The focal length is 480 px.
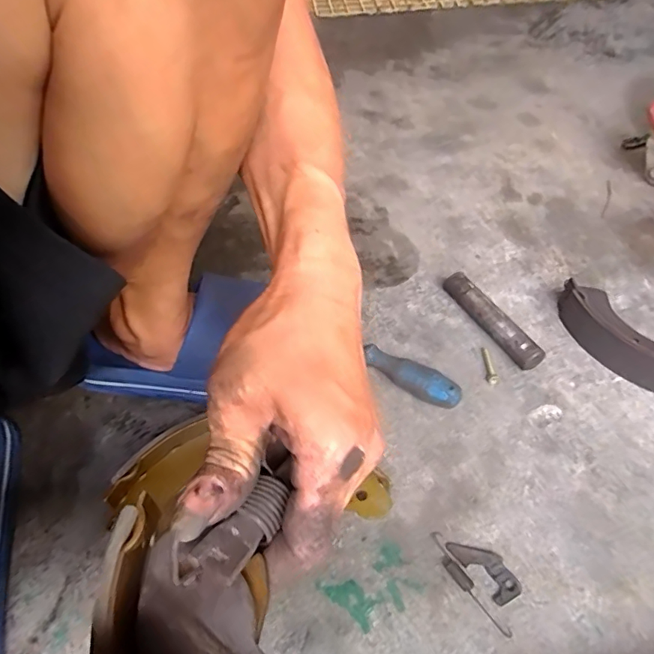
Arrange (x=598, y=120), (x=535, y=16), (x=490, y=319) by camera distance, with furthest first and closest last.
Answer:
(x=535, y=16) → (x=598, y=120) → (x=490, y=319)

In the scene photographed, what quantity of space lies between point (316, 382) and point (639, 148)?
0.714m

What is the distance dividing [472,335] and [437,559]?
220 mm

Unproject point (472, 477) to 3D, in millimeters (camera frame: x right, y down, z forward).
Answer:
(118, 123, 394)

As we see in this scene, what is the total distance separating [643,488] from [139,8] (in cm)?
44.8

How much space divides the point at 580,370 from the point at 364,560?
0.881 feet

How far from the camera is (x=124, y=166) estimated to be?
0.647 ft

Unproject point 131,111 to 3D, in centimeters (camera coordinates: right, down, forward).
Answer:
(-7.2, -7.9, 17.8)

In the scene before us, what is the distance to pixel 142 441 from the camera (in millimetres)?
433

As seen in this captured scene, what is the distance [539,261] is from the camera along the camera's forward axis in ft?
1.826

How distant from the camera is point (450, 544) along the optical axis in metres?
0.360

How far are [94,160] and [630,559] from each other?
0.421 metres

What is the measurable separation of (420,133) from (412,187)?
0.463ft

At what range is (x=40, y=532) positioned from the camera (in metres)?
0.381

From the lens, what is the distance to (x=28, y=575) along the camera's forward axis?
0.363 m

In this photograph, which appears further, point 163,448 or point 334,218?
point 163,448

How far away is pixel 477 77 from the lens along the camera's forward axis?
0.883 metres

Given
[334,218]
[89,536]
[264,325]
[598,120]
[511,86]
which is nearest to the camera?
[264,325]

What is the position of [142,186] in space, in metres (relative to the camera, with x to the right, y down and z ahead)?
(-0.079, -0.060, 0.208)

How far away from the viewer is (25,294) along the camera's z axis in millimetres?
219

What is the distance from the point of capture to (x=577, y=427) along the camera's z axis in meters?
0.418

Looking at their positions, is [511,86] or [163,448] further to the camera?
[511,86]

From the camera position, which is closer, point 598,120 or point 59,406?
point 59,406
